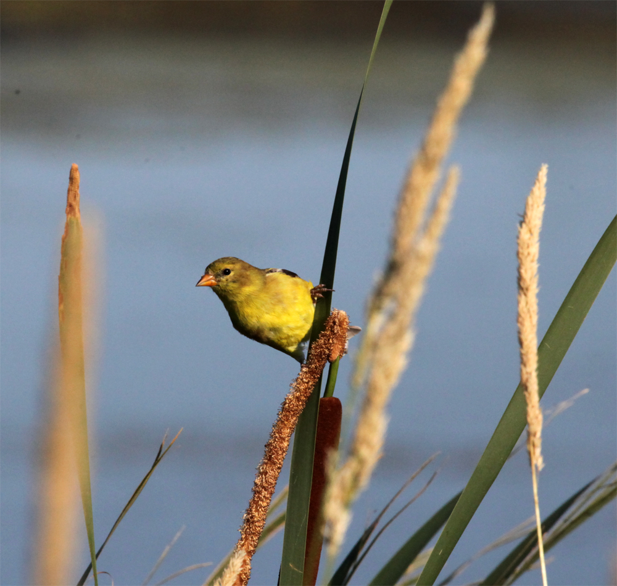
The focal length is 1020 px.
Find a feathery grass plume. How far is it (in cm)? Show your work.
Position in the image: (402, 284)
Endpoints: (329, 552), (484, 8)
Apparent size = √((484 − 329)² + (552 − 8)²) = 566 px
Physical size ≈ 24.0 cm
Depth = focal length × physical size ÷ apparent size = 1020 × 24.0 ÷ 566 = 43.3 cm
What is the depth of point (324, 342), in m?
0.59
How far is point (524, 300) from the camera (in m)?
0.48
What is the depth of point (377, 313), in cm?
43.9
